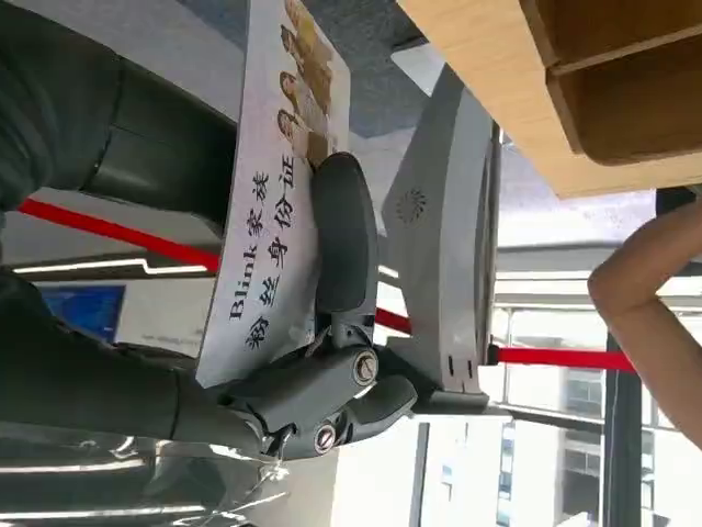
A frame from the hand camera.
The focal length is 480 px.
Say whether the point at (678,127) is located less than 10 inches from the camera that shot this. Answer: yes
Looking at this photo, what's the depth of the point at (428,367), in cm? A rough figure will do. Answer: 119 centimetres
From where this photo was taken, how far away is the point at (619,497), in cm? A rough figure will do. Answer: 291 centimetres
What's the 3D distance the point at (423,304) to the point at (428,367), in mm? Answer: 162 millimetres
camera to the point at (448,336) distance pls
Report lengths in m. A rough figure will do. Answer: 1.22 metres
